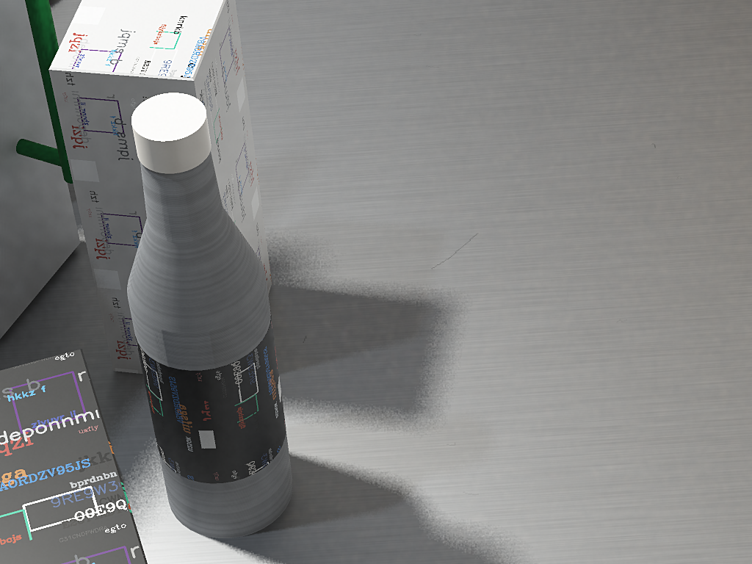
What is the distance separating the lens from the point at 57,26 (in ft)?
4.064

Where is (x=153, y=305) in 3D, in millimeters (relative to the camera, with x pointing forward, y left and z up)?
(851, 93, -10)

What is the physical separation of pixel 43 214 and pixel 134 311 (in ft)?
0.678

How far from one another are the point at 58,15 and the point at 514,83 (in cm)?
28.9

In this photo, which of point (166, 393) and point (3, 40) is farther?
point (3, 40)

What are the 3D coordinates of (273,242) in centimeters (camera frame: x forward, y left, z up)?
(109.0, 5.5, 2.1)

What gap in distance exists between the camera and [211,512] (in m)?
0.935

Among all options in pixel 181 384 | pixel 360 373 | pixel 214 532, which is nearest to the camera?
pixel 181 384

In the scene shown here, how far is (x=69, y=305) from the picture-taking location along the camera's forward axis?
1.064 meters

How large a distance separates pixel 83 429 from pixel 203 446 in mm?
124

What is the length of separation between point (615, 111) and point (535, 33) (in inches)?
3.39

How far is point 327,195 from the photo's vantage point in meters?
1.115

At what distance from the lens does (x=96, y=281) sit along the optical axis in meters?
0.983

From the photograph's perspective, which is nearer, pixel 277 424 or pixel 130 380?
pixel 277 424

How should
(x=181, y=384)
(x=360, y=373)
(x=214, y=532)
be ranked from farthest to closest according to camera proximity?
1. (x=360, y=373)
2. (x=214, y=532)
3. (x=181, y=384)

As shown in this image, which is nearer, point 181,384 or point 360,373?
point 181,384

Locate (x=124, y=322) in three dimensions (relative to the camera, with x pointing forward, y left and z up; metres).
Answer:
(1.000, 0.124, -0.020)

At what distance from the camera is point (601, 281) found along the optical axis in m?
1.055

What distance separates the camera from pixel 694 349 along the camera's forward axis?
3.337 ft

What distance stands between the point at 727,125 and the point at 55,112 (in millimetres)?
388

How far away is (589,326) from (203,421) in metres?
0.236

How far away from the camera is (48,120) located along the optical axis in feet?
3.378

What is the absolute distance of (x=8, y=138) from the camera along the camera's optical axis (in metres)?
1.000
